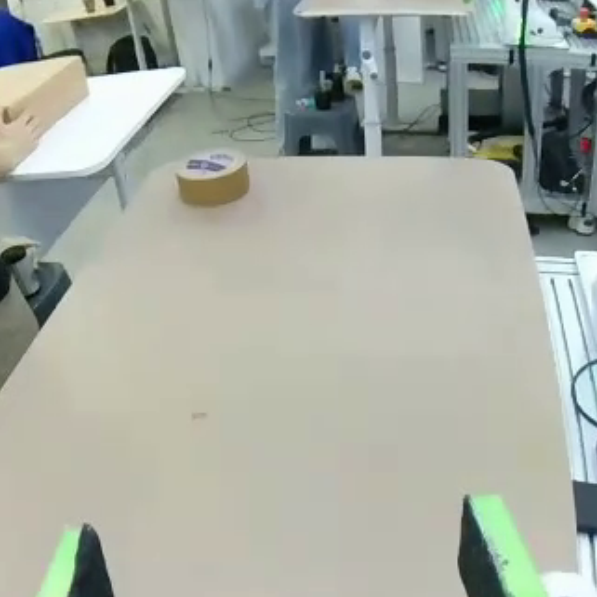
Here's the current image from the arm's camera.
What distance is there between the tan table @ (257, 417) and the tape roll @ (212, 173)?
Around 44.2 cm, point to point.

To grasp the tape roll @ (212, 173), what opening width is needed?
The tape roll @ (212, 173): about 10.3 cm.

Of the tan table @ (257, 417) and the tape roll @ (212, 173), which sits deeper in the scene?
The more distant is the tape roll.

